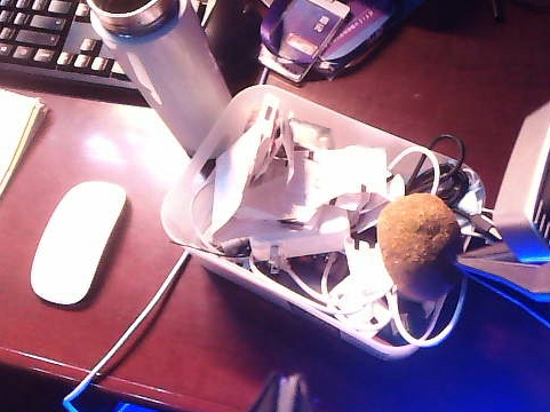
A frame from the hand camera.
L/R of the white mouse at [80, 226] w.r.t. gripper:
left
